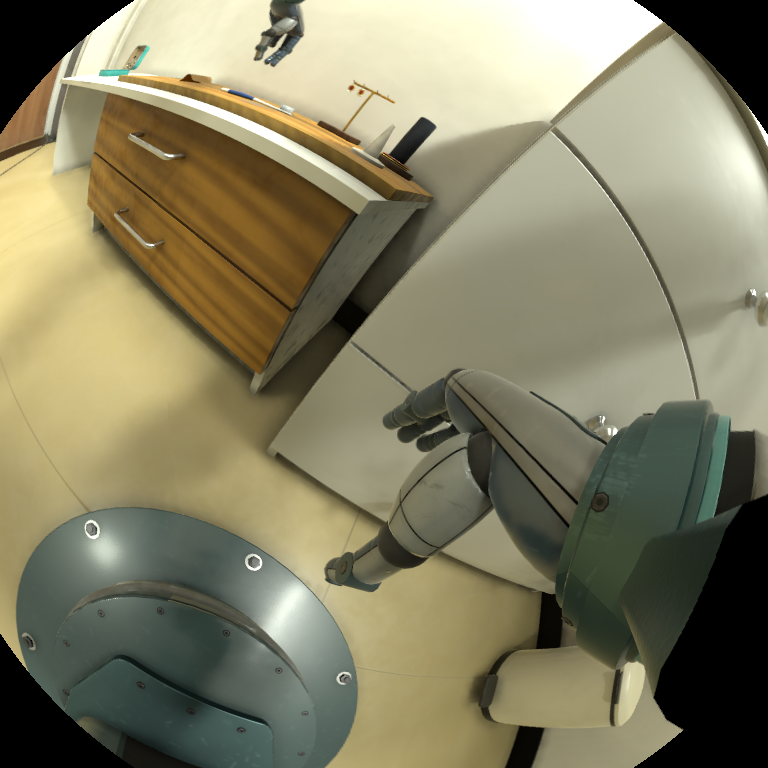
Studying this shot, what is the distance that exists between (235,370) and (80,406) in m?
0.333

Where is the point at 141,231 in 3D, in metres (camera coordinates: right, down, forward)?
(-0.456, -0.287, 0.318)

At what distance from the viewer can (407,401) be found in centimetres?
16.8

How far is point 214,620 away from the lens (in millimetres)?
173

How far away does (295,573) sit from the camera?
0.368m

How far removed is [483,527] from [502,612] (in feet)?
1.565

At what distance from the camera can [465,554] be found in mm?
466

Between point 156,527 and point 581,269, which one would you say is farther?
point 156,527

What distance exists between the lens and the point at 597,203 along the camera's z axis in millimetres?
116

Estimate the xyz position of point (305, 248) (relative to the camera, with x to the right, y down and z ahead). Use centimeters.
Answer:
(-9.0, -15.6, 28.3)

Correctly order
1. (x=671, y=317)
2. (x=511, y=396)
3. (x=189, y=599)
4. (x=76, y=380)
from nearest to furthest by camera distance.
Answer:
1. (x=511, y=396)
2. (x=671, y=317)
3. (x=189, y=599)
4. (x=76, y=380)

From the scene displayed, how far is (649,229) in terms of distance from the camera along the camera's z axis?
0.350 ft

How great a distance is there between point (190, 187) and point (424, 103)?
51.5cm

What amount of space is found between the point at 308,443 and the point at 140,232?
1.693 ft

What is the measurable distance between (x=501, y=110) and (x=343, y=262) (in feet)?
1.688

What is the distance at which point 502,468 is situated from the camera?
6.6 cm

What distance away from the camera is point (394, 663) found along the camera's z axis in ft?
1.101

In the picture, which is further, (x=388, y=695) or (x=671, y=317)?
(x=388, y=695)

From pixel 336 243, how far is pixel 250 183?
0.139m

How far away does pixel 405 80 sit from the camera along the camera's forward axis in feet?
1.137

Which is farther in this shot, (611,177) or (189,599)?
(189,599)

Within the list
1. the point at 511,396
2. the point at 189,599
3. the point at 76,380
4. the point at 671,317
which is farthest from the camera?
the point at 76,380

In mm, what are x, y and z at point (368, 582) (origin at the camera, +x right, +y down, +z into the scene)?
(-7, 85, 97)
